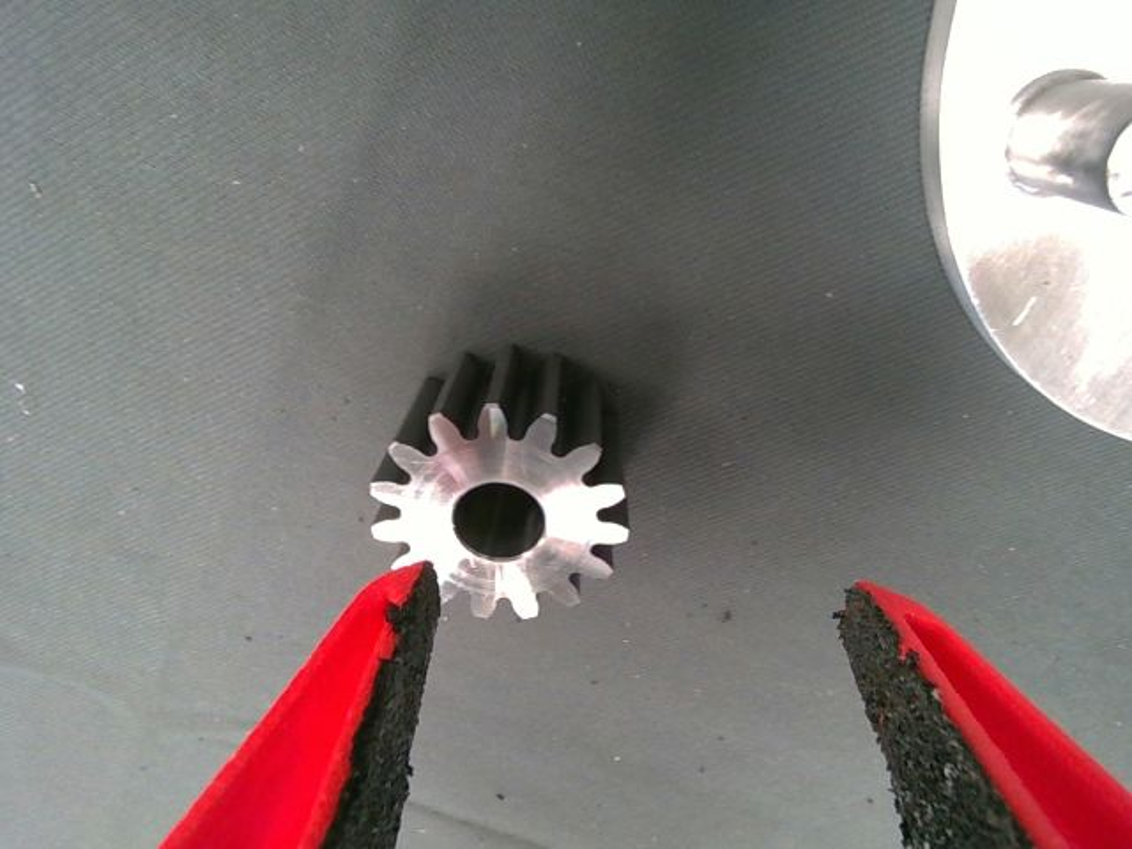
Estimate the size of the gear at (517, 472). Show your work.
True size ≈ 4.3 cm
Endpoints: (462, 589), (570, 362)
Apparent size = sqrt((570 - 462)^2 + (589 - 362)^2) = 251 px
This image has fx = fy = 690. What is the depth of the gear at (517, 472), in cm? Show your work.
Distance from the camera = focal length * true size / apparent size = 690 * 4.3 / 251 = 11.8 cm
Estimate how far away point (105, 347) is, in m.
0.121
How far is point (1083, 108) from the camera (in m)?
0.084
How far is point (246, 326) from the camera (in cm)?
11.9
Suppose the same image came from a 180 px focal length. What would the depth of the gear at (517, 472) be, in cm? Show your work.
Distance from the camera = focal length * true size / apparent size = 180 * 4.3 / 251 = 3.1 cm
